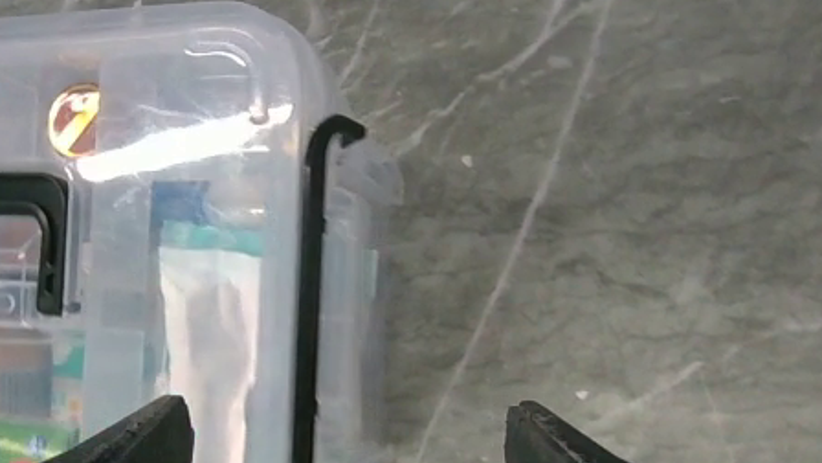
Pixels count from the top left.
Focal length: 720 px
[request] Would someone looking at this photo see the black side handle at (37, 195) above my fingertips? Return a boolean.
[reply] true
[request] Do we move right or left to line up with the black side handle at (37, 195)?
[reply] left
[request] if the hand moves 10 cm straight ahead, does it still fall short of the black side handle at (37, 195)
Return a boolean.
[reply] false
